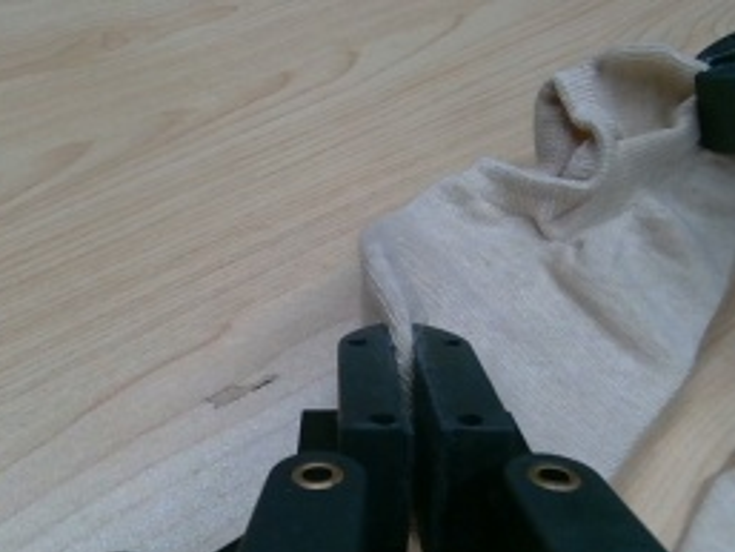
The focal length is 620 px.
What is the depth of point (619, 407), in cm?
15.3
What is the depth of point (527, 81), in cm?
25.8
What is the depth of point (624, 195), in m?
0.16
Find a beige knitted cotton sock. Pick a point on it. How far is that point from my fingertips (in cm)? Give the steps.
Where the fingertips would meet: pixel (390, 384), depth ≈ 11.4 cm
Beige knitted cotton sock: pixel (559, 258), depth ≈ 16.6 cm
Ahead = object depth − fingertip depth = 16.6 − 11.4 = 5.2 cm
Right of the fingertips ≈ 5.0 cm
Down from the fingertips ≈ -3.0 cm
Distance = √(ahead² + right² + down²) = √(5.2² + 5.0² + (-3.0)²) = 7.8 cm
